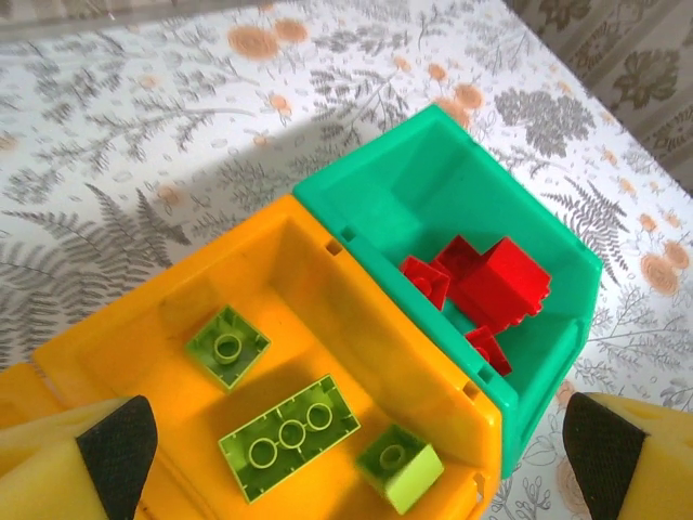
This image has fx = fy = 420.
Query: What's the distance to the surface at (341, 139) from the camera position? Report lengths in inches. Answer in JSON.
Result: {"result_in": 13.0}
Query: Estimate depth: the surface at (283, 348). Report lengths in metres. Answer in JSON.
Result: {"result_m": 0.243}
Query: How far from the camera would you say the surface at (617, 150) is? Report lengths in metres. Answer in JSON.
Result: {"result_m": 0.445}
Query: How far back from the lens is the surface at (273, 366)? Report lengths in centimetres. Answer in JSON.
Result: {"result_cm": 23.7}
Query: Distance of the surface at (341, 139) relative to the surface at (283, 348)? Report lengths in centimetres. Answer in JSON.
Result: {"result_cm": 17.3}
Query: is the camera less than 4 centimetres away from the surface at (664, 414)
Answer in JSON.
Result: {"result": false}
